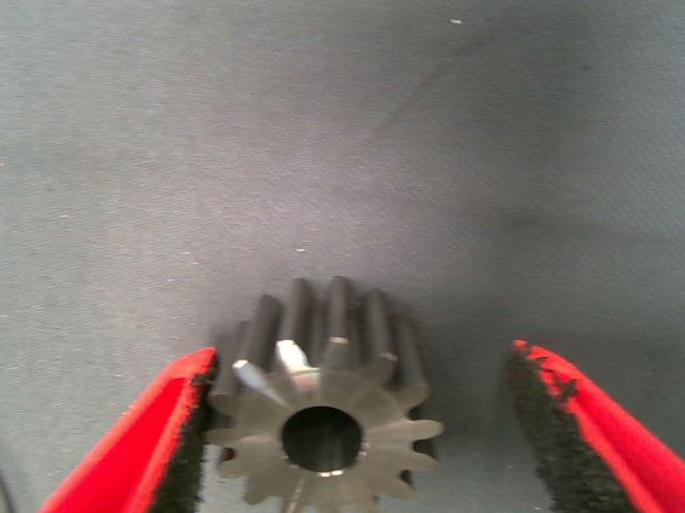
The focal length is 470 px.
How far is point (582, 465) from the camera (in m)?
0.07
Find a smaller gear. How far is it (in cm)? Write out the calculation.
Pixel: (323, 434)
Edge pixels: (286, 307), (346, 505)
Size in the image = sqrt((346 - 286)**2 + (505 - 307)**2) = 207 px
Real size ~ 3.8 cm
Depth = focal length * real size / size in the image = 470 * 3.8 / 207 = 8.6 cm
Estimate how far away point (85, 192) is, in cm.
9.4
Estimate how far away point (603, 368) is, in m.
0.10
